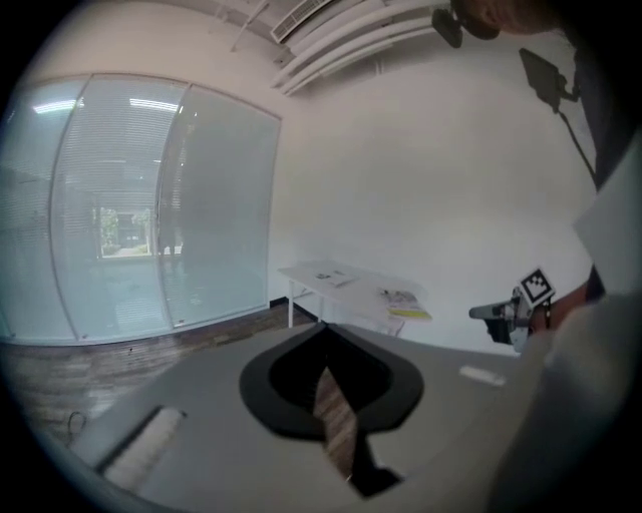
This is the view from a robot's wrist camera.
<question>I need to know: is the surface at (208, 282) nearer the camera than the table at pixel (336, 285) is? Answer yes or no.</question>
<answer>No.</answer>
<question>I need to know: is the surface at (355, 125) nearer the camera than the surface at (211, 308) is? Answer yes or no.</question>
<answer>Yes.</answer>
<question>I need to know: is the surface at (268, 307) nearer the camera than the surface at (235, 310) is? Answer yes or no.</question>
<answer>No.</answer>
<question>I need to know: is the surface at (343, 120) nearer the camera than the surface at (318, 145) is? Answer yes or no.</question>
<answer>Yes.</answer>
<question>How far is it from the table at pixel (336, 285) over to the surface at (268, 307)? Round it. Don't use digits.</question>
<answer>One hundred eighteen centimetres.</answer>
